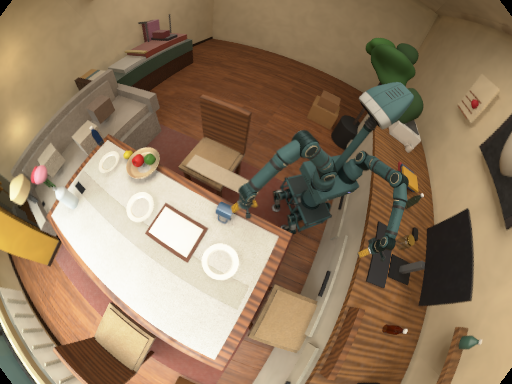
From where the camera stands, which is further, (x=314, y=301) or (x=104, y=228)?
(x=314, y=301)

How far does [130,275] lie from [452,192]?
279.6 cm

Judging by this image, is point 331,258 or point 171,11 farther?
point 171,11

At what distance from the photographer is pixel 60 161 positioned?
122.9cm

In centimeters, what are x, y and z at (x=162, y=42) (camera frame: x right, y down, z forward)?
(-177.1, -283.2, 242.6)

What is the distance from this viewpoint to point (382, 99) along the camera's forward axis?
656 mm

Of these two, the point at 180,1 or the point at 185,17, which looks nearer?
the point at 180,1

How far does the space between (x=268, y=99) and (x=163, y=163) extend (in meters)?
2.073

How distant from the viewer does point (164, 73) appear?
2.881 m

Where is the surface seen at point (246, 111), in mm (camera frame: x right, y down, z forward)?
(-72, -609, 1326)

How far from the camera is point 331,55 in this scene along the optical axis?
11.711 feet

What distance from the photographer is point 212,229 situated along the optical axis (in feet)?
3.649

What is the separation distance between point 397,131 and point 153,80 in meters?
4.002

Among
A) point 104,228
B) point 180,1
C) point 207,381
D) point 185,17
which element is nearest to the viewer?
point 104,228

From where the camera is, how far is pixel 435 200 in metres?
1.361

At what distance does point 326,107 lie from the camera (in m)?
2.634

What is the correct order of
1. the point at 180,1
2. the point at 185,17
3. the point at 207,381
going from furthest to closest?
the point at 185,17 > the point at 180,1 > the point at 207,381

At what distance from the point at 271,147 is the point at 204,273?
1.931 metres

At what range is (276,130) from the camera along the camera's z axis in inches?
105.11

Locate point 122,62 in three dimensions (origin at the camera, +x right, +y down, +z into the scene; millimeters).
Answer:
(-2382, -2311, 2157)

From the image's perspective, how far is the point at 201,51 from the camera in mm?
3787

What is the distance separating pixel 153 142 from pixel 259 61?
325.8 cm

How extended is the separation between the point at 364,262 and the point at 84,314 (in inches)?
111.71
